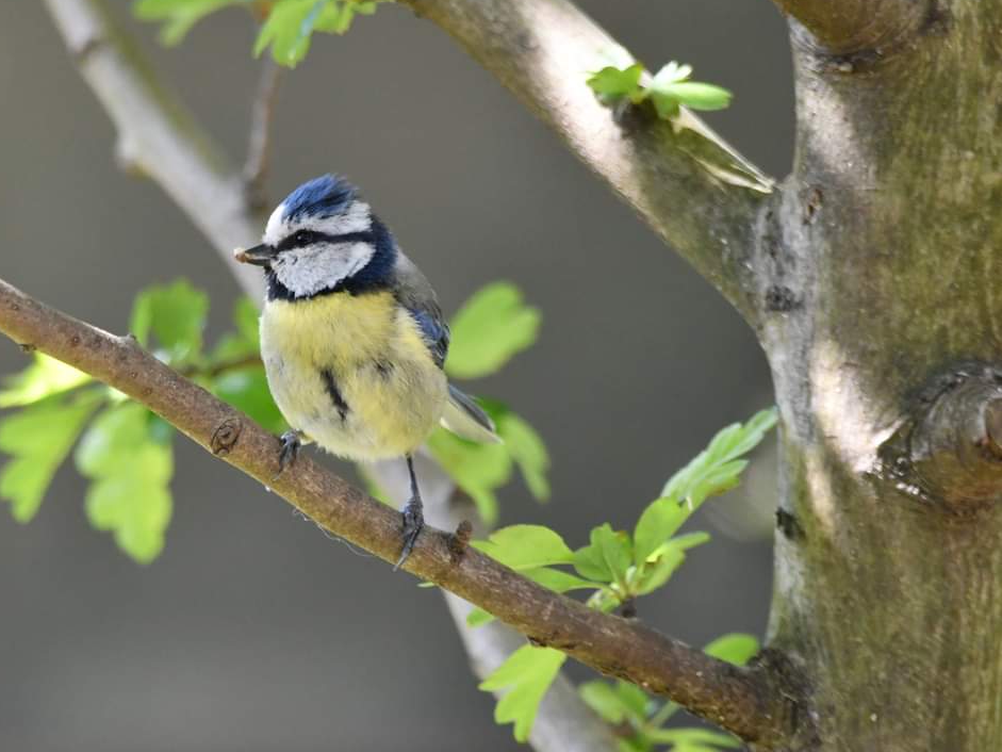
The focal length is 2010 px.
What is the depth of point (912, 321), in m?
0.395
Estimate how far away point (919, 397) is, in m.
0.393
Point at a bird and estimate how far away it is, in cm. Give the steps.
Pixel: (352, 340)
Edge pixels: (298, 188), (415, 543)
Size in the image = sqrt((415 - 298)^2 + (543 - 188)^2) = 374 px
Physical size: about 9.2 cm
Depth = focal length * physical size / size in the image = 2010 * 9.2 / 374 = 49.4 cm
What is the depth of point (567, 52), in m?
0.435
